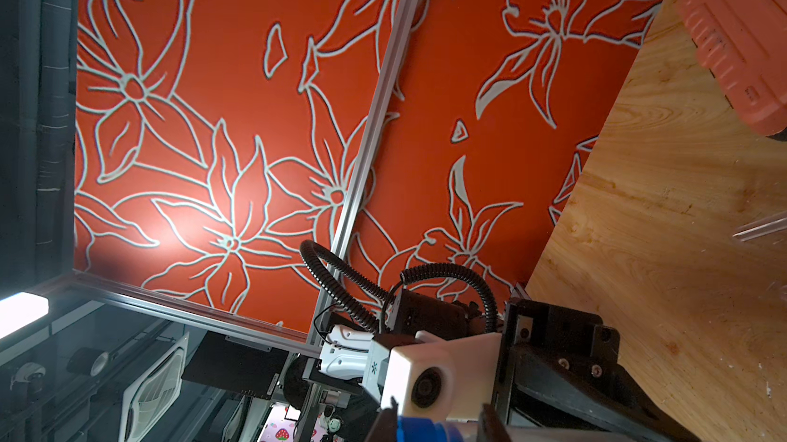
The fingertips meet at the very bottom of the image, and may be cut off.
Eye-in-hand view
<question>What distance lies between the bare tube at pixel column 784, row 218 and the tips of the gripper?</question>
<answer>38.0 centimeters</answer>
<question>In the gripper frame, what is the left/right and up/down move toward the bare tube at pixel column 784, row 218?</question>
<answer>right: 31.6 centimeters and down: 2.3 centimeters</answer>
